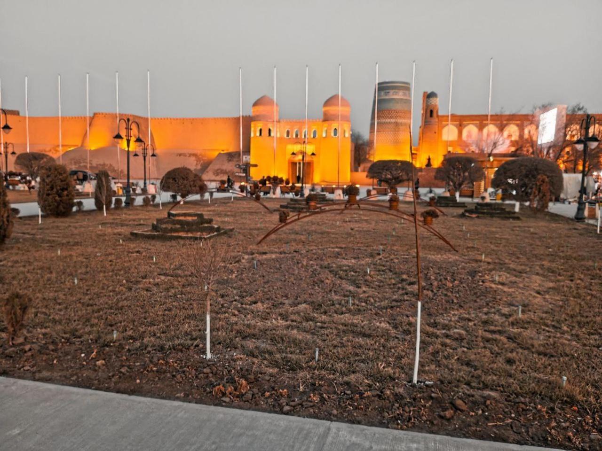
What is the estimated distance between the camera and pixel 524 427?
9.36 ft

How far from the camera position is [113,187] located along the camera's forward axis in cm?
3031

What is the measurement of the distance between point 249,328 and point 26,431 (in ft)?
7.37

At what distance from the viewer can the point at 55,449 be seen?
247 centimetres

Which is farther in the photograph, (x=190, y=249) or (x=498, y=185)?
(x=498, y=185)

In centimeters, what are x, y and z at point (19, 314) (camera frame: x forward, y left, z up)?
(396, 245, -77)

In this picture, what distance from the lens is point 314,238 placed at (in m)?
10.8

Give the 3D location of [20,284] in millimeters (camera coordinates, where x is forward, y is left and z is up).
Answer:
(6035, 3727, -790)

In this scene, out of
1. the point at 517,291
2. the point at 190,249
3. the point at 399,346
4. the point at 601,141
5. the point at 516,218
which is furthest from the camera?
the point at 601,141

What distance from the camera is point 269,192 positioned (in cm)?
2825

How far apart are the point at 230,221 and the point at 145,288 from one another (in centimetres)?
834

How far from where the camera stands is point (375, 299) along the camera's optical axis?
577cm

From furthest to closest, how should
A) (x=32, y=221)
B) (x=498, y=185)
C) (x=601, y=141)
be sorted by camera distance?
(x=601, y=141) > (x=498, y=185) > (x=32, y=221)

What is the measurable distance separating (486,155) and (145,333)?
45622mm

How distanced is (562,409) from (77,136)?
68.7m

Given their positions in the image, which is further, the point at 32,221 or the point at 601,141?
the point at 601,141

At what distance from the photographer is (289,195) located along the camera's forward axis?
30078 mm

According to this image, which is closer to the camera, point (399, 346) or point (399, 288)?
point (399, 346)

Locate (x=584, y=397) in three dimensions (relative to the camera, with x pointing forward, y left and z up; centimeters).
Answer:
(323, -202, -122)

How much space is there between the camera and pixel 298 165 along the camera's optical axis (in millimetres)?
49156

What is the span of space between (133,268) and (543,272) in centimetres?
660

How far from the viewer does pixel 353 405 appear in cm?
309

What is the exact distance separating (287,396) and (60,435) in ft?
4.65
